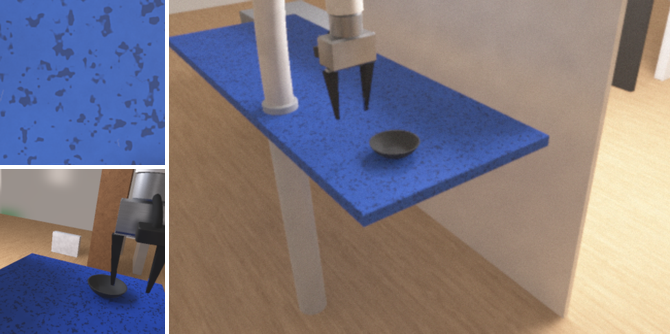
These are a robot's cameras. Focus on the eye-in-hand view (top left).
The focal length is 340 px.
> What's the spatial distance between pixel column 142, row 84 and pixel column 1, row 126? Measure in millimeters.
87 mm
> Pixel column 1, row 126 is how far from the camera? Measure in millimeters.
214 mm
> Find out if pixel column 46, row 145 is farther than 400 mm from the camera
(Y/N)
N
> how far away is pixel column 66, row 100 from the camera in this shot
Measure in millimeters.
205 mm
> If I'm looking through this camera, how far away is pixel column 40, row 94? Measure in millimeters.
206 mm
